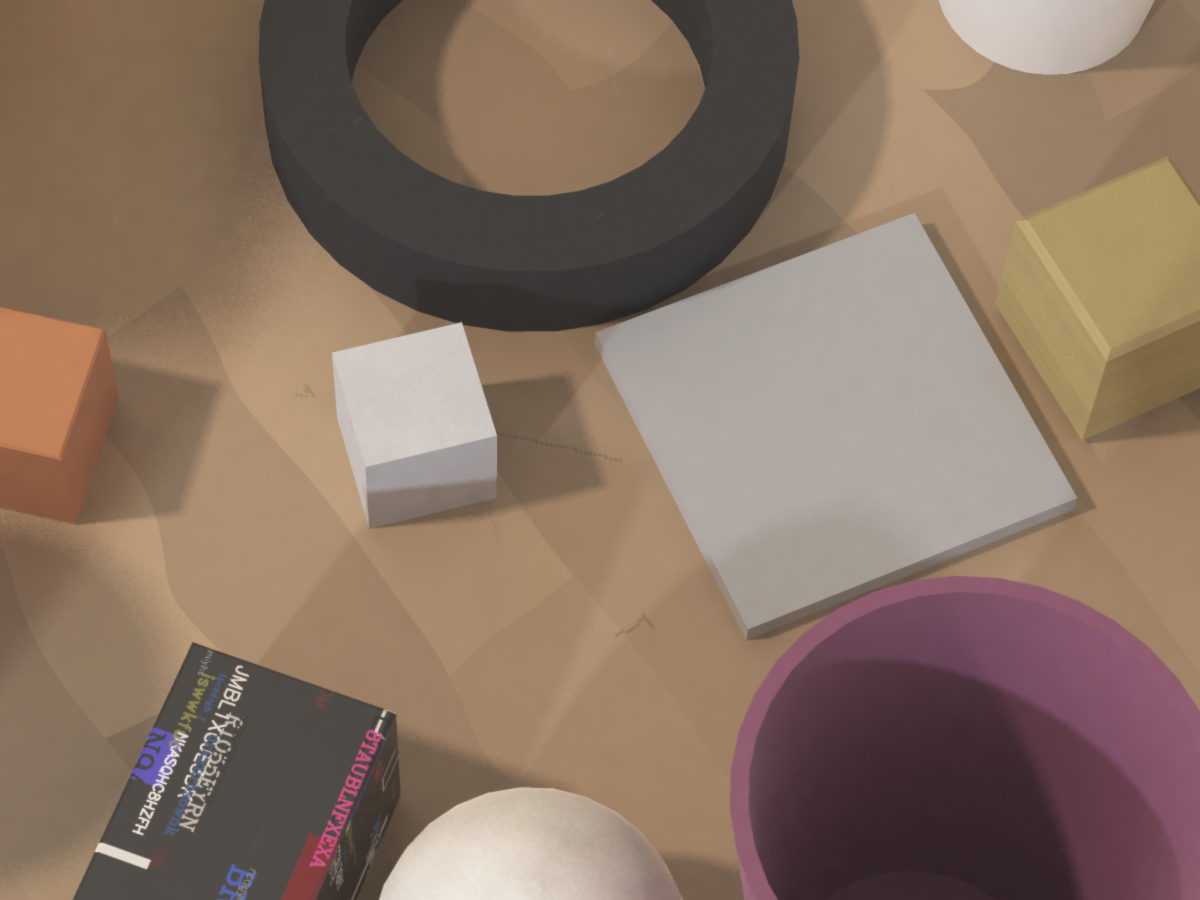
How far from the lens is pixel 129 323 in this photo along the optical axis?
2.381 feet

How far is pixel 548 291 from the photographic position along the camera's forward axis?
0.713 meters

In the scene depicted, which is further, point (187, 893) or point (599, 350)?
point (599, 350)

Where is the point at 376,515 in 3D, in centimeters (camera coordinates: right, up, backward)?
(-4.4, -1.3, -70.1)

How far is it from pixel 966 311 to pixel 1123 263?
0.041 meters

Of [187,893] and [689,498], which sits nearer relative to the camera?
[187,893]

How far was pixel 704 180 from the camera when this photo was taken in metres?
0.718

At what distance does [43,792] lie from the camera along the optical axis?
67.7cm

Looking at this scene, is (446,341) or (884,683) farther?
(446,341)

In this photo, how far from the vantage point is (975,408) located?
716 millimetres

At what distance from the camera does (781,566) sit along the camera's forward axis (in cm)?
69.8

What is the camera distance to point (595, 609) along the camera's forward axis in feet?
2.291

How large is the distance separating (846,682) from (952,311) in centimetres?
14.3

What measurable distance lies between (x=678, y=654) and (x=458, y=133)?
129 mm

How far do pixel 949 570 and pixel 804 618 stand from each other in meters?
0.031

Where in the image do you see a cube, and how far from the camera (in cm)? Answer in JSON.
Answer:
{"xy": [415, 425], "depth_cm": 68.7}

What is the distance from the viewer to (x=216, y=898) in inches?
24.60

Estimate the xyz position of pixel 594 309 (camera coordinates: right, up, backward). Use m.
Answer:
(-0.001, 0.029, -0.723)
